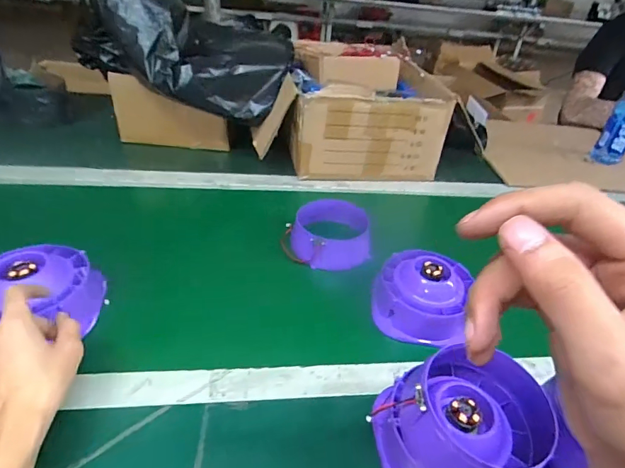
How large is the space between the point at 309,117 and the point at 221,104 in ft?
0.530

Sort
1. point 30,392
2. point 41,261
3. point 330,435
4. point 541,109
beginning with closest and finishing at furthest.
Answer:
point 30,392
point 330,435
point 41,261
point 541,109

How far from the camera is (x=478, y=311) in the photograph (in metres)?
0.163

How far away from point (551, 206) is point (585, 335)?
47 mm

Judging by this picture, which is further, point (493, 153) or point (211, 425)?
point (493, 153)

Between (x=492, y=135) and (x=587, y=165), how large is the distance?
9.43 inches

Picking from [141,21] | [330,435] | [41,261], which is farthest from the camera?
[141,21]

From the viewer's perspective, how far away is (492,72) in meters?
2.517

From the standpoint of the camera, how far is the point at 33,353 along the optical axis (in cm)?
36.1

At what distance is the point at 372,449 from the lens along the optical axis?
396 millimetres

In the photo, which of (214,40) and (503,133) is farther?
(503,133)

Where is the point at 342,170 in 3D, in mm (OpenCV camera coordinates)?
(59, -123, 792)

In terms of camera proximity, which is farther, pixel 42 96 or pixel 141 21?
pixel 42 96

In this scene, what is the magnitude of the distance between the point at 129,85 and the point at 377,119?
48.5cm

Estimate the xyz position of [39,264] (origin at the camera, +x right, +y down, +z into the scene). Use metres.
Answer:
(-0.311, 0.034, 0.490)

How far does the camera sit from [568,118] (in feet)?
4.043

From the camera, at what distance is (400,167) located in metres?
0.811

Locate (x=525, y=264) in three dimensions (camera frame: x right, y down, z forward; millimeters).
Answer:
(77, 11, 144)

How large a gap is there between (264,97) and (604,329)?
0.733m

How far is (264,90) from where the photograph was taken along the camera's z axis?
77.8 centimetres

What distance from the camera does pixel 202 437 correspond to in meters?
0.398

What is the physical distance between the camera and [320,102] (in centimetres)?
71.5

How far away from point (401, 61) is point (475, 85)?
1.630m
